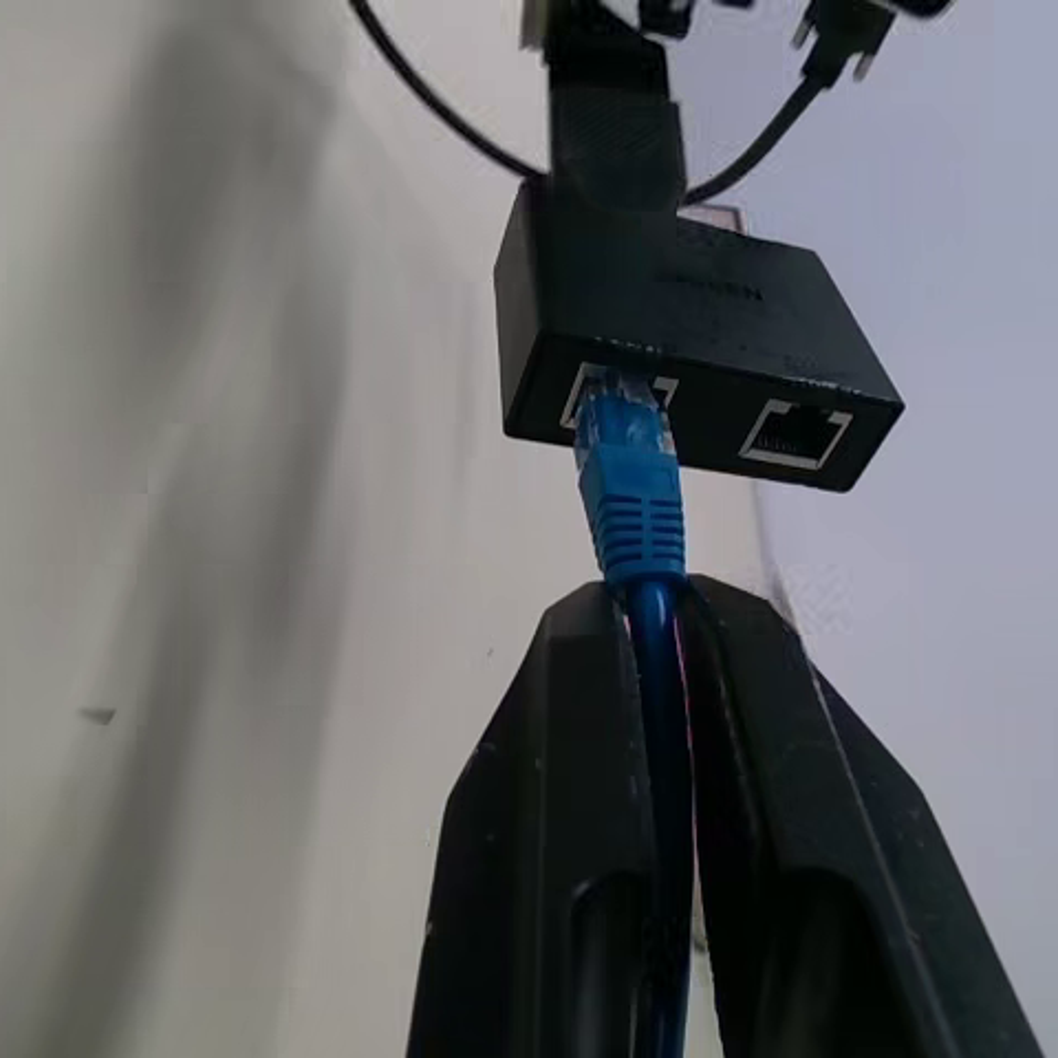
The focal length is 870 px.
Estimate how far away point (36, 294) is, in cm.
15.6
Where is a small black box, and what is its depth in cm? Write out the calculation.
Position in the image: (774, 386)
Edges: (496, 302), (897, 398)
Apparent size = √((897 − 496)² + (398 − 302)²) = 412 px
True size ≈ 6.7 cm
Depth = focal length × true size / apparent size = 870 × 6.7 / 412 = 14.1 cm
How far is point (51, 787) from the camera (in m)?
0.135
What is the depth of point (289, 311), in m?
0.232
